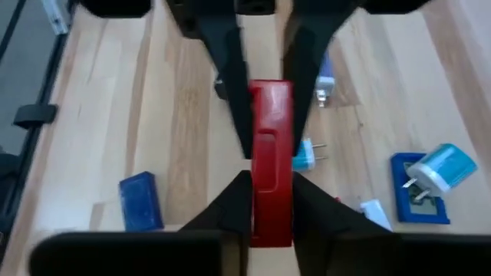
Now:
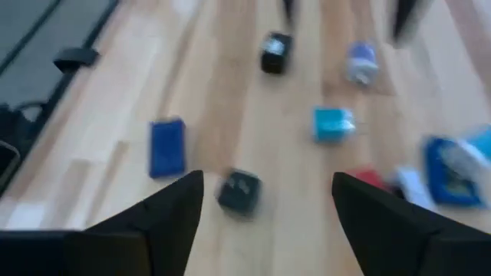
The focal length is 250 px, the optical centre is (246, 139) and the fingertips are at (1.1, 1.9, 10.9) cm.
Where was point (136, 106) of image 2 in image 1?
[103, 162]
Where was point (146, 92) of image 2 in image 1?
[110, 144]
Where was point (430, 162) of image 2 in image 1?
[395, 177]
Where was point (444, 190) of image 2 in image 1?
[409, 208]
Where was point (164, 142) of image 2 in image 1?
[136, 197]
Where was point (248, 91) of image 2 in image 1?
[209, 125]
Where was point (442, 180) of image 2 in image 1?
[407, 198]
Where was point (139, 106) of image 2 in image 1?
[105, 163]
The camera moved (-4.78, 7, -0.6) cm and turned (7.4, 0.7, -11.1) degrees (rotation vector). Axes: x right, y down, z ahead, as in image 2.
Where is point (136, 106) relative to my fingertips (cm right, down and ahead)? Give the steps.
In image 1: (103, 162)
Lens distortion: small
Corrected for the turn = (103, 162) rotated by (-7.4, -0.7, 11.1) degrees = (92, 166)
Disparity in y = 166 - 106 = 60 px
Pixels from centre = 166 - 139 = 27 px
Depth = (focal length × move down - pixels from centre × move ahead) / disparity = (250 × 7 - 27 × (-0.6)) / 60 = (1750 - (-16.2)) / 60 = 1766.2 / 60 = 29.4 cm
Right of the camera = (x - centre x) × depth / focal length = (136 - 246) × 29.4 / 250 = -12.9 cm
Down from the camera = (y - centre y) × depth / focal length = (106 - 139) × 29.4 / 250 = -3.9 cm
Offset = (right, down, depth) - fingertips = (-12.9, -3.9, 29.4) - (1.1, 1.9, 10.9) = (-14.0, -5.8, 18.5) cm
Would the fingertips close on that exact spot? no
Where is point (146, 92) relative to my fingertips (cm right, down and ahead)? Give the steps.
In image 1: (110, 144)
Lens distortion: small
Corrected for the turn = (110, 144) rotated by (-7.4, -0.7, 11.1) degrees = (104, 149)
Disparity in y = 149 - 92 = 57 px
Pixels from centre = 149 - 139 = 10 px
Depth = (focal length × move down - pixels from centre × move ahead) / disparity = (250 × 7 - 10 × (-0.6)) / 57 = (1750 - (-6)) / 57 = 1756 / 57 = 30.8 cm
Right of the camera ≈ -12.5 cm
Down from the camera ≈ -5.9 cm
Offset = (right, down, depth) - fingertips = (-12.5, -5.9, 30.8) - (1.1, 1.9, 10.9) = (-13.6, -7.8, 19.9) cm
Would the fingertips close on that exact spot? no
